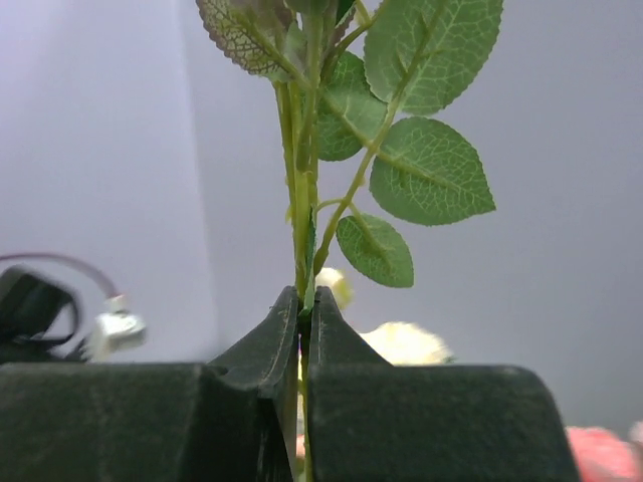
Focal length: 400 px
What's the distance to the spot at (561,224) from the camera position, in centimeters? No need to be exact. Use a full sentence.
Seen from the camera, the spot at (561,224) lies at a depth of 63 centimeters.
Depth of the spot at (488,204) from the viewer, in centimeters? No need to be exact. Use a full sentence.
The spot at (488,204) appears at a camera distance of 13 centimeters.
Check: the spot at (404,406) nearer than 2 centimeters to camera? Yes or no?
no
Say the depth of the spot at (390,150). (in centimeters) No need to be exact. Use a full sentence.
The range from the camera to the spot at (390,150) is 13 centimeters.
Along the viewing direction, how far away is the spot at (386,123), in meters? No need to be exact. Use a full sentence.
From the lens, the spot at (386,123) is about 0.12 meters away.
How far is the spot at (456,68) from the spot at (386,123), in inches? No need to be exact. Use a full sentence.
Measured in 3D, the distance from the spot at (456,68) to the spot at (386,123) is 1 inch.
